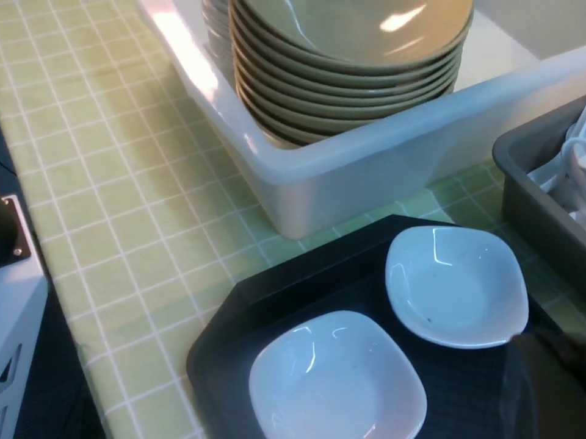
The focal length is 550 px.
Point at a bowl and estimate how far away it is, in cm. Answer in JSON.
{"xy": [336, 389], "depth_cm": 42.7}
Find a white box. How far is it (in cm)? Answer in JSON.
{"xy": [528, 69], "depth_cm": 46.6}
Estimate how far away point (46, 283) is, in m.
0.48
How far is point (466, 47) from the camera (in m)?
0.69
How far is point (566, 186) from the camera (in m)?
0.49
